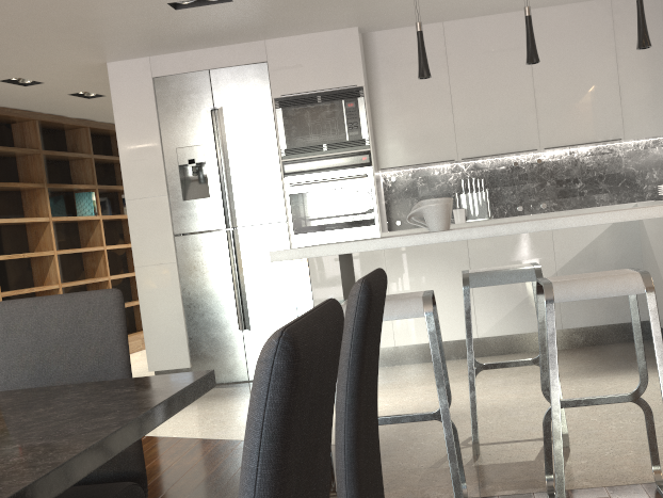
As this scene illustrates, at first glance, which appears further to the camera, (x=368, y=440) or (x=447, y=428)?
(x=447, y=428)

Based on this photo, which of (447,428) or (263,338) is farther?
(263,338)

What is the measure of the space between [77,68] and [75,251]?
2601mm

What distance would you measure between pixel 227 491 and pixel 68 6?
304 centimetres

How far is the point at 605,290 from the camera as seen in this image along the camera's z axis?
9.75 ft

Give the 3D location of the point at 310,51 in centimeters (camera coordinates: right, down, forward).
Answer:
(-15, -143, 693)

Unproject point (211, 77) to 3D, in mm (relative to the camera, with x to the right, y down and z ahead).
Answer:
(-882, -1264, 7032)

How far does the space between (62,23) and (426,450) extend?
3.49 m

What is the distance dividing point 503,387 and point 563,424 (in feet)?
5.27

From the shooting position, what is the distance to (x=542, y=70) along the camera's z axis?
22.8ft

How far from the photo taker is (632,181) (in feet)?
23.7

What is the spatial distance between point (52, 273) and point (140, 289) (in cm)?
223

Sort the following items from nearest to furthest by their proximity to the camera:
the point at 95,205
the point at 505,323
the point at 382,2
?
1. the point at 382,2
2. the point at 505,323
3. the point at 95,205

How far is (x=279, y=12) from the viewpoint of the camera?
6.19 m

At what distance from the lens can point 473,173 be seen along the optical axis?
738 cm

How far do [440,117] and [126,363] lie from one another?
16.3 feet

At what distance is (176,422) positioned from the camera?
5.73 metres

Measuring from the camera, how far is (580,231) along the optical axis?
22.0 feet

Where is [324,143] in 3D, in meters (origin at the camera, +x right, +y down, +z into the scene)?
(-0.05, -0.77, 6.95)

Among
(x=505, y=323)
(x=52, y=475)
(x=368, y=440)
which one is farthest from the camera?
(x=505, y=323)

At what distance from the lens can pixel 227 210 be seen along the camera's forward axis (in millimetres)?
7100

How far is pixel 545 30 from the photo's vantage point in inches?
274

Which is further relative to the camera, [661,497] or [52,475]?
[661,497]
